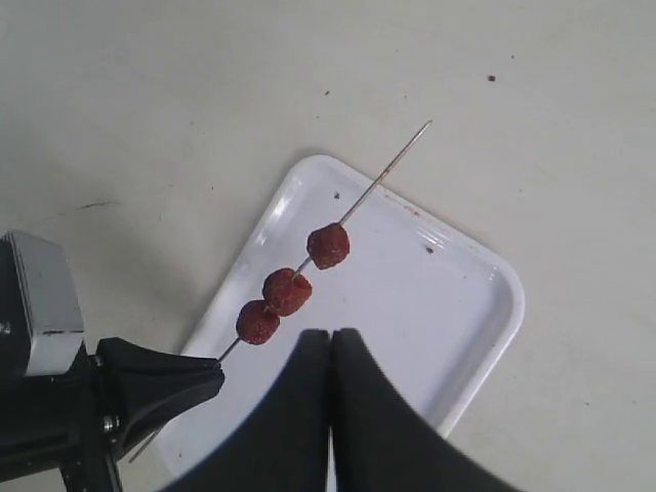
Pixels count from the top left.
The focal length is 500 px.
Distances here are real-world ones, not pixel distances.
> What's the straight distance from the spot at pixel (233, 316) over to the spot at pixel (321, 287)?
roughly 82 mm
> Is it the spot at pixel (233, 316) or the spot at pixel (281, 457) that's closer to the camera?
the spot at pixel (281, 457)
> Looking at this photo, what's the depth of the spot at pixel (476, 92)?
roughly 327 mm
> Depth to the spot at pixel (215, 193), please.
roughly 428 mm
